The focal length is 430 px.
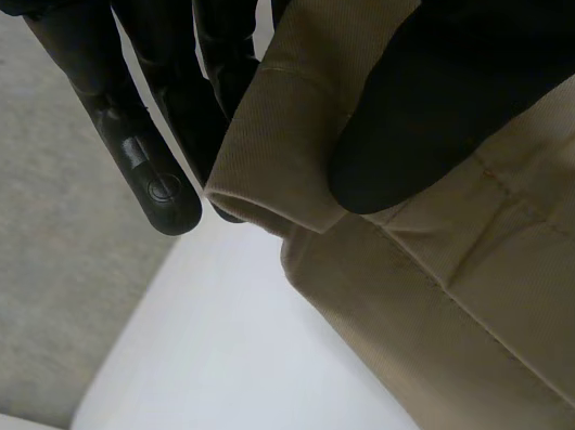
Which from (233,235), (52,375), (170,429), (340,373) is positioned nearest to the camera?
(340,373)

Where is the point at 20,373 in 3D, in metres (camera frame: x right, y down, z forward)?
(-0.389, 0.231, 0.607)

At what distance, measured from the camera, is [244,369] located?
0.35 m

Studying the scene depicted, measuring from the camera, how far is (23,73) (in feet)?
1.81

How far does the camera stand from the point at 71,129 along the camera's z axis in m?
0.59

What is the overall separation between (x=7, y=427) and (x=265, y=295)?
472mm

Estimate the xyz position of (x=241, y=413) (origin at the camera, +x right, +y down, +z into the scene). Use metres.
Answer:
(-0.035, 0.152, 0.321)

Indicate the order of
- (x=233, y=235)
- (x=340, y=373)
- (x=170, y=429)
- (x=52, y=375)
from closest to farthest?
1. (x=340, y=373)
2. (x=170, y=429)
3. (x=233, y=235)
4. (x=52, y=375)

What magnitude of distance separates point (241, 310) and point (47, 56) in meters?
0.43

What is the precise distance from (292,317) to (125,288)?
40.5 centimetres

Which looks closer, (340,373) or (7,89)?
(340,373)

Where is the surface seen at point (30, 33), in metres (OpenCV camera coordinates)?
(-0.331, -0.235, 0.550)

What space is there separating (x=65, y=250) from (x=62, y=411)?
0.25m

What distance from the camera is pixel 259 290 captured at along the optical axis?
15.66 inches

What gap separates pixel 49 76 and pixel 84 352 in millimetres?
402

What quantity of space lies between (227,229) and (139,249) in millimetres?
183

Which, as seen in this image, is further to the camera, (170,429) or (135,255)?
(135,255)

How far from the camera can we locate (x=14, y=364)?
23.73 inches

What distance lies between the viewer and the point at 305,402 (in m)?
0.27

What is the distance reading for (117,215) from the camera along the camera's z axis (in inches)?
24.78

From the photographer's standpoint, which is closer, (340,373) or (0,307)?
(340,373)

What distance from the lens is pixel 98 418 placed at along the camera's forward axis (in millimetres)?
548

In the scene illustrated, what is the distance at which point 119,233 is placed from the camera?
63.4 cm
